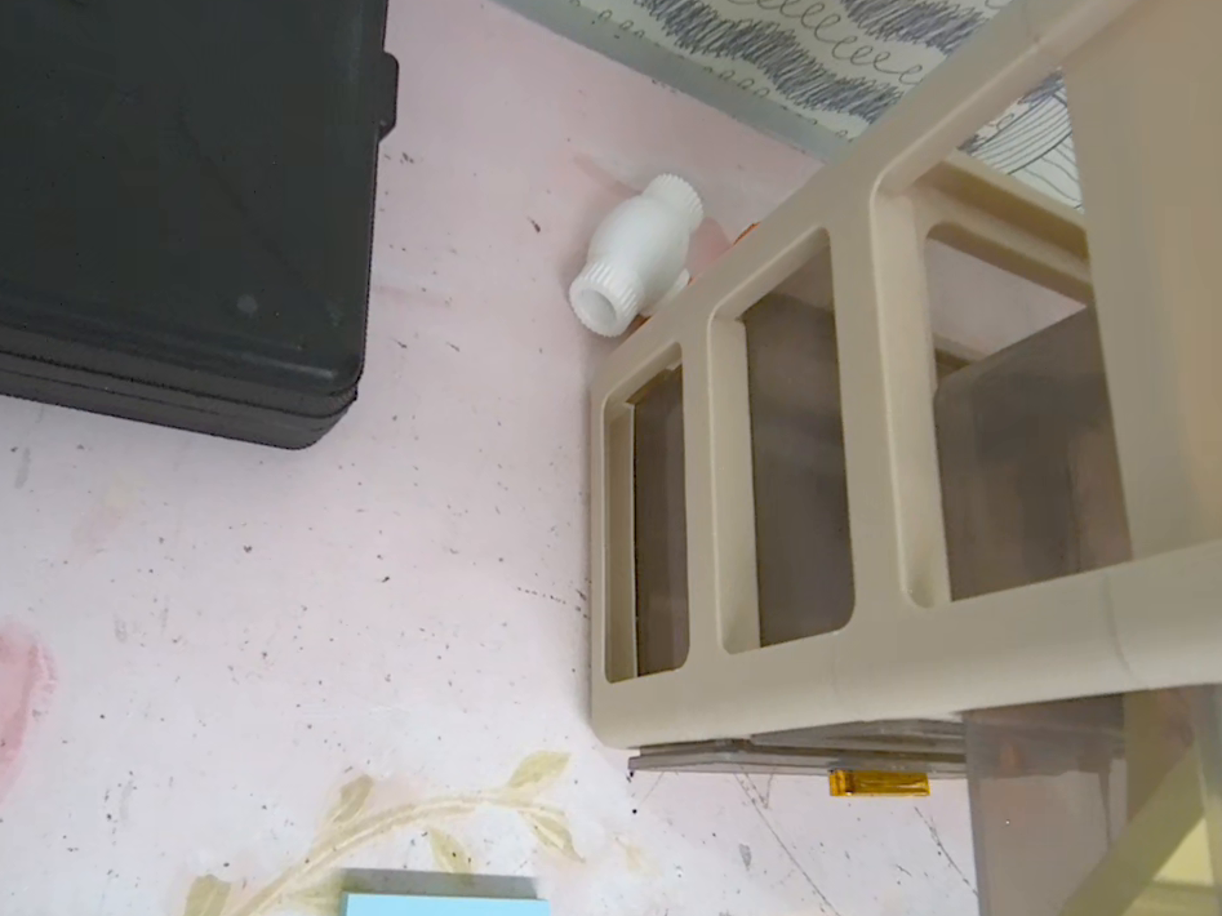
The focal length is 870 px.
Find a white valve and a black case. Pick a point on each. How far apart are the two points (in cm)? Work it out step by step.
White valve: pixel (635, 274), depth ≈ 37.8 cm
Black case: pixel (17, 172), depth ≈ 23.6 cm
Gap across the image ≈ 18.2 cm
Depth gap = 37.8 - 23.6 = 14.2 cm
Straight-line distance = √(gap across the image² + depth gap²) = √(18.2² + 14.2²) = 23.1 cm
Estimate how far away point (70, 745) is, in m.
0.272
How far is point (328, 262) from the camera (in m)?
0.275
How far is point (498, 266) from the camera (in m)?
0.384
